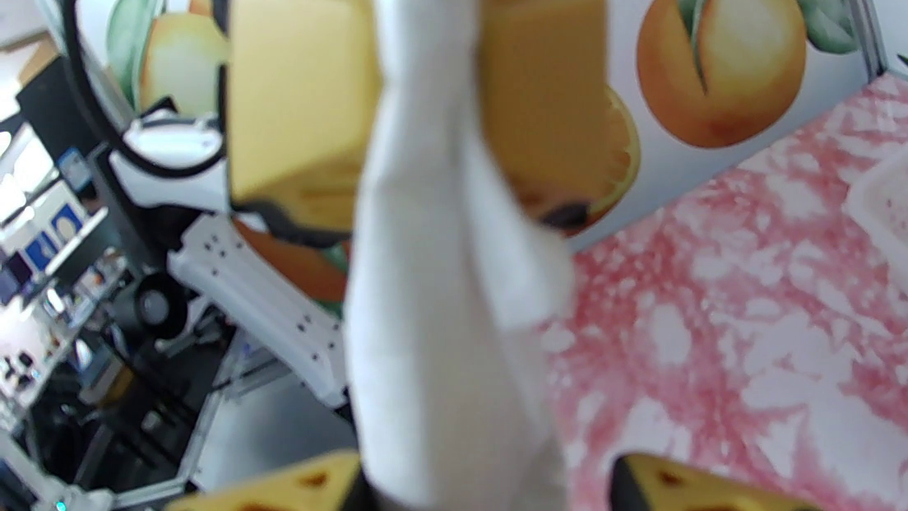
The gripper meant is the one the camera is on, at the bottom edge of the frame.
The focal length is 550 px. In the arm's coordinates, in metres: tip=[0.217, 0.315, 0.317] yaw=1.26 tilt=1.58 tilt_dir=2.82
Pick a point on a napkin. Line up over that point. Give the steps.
Napkin: at (455, 282)
Where the gripper would land: (507, 489)
Gap right in the image ~ 0.015 m, ignoring height (the point only appears left of the landing spot because of the viewpoint)
Gap up in the image ~ 0.000 m
Image right, in the arm's axes = (cos(yaw), sin(yaw)) = (cos(1.26), sin(1.26)) = (0.306, 0.952)
Image up, in the arm's axes = (-sin(yaw), cos(yaw)) = (-0.952, 0.306)
Move = gap right * image right + gap up * image up = 0.015 * (0.306, 0.952) + 0.000 * (-0.952, 0.306) = (0.005, 0.014) m
Goal = tip + move = (0.217, 0.315) + (0.005, 0.014) = (0.222, 0.329) m
Length of the move = sqrt(0.005**2 + 0.014**2) = 0.015 m
Already lined up (within 0.02 m)? 0.015 < 0.02, so yes
